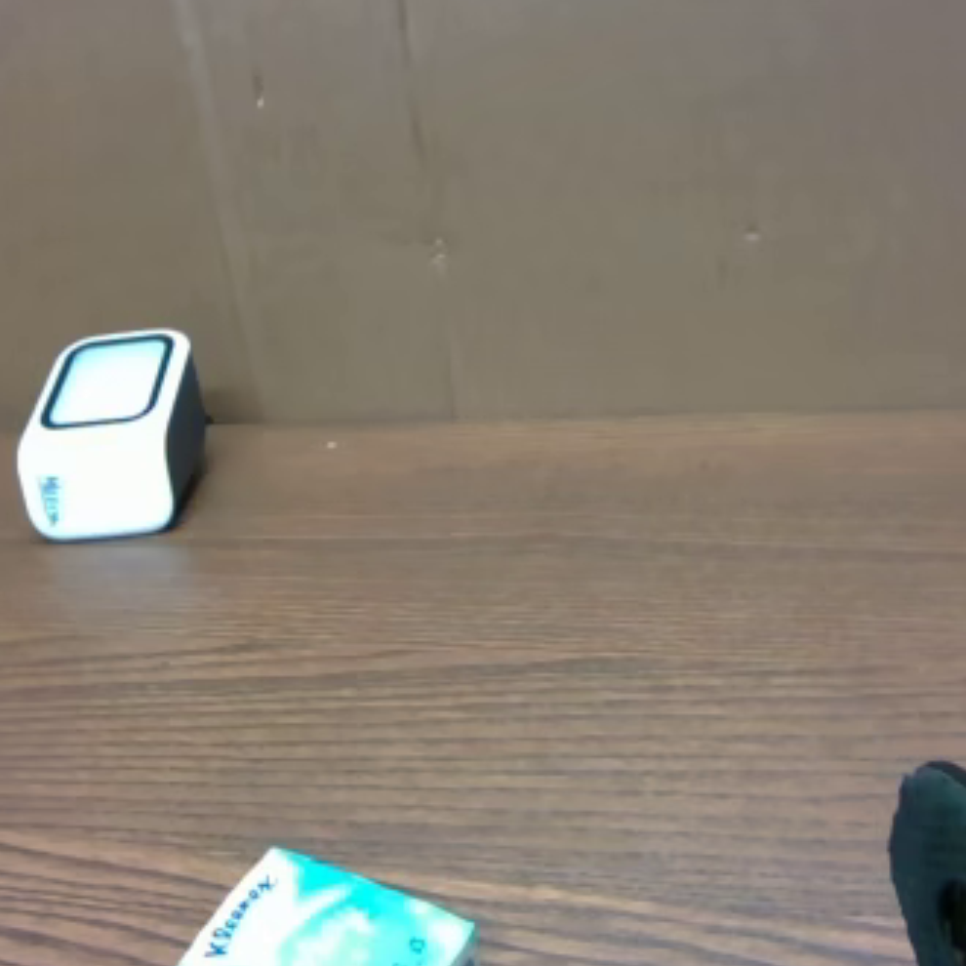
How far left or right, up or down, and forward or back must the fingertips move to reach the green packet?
37 mm to the left, 159 mm down, 114 mm forward.
